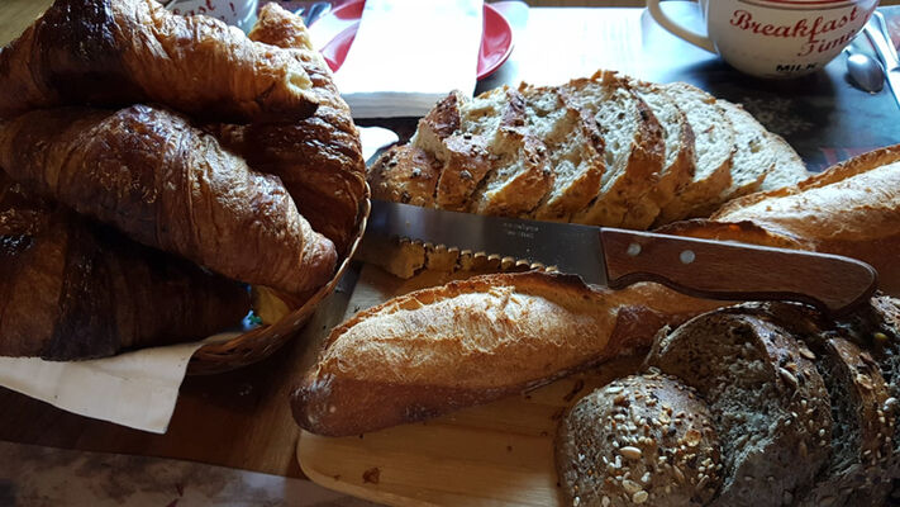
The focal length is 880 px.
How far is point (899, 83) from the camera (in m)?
0.595
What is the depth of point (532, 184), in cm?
45.4
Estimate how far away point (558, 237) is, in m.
0.431
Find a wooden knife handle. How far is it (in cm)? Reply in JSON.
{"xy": [737, 269], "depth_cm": 39.6}
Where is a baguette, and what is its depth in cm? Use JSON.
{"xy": [474, 345], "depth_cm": 39.7}
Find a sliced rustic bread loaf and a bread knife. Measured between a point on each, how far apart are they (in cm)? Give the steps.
Sliced rustic bread loaf: at (620, 150), depth ~ 47.6 cm
Bread knife: at (639, 256), depth ~ 40.9 cm
Difference across the image ~ 5.8 cm
Depth difference = 47.6 - 40.9 = 6.7 cm
Straight-line distance = sqrt(difference across the image**2 + depth difference**2) = sqrt(5.8**2 + 6.7**2) = 8.9 cm
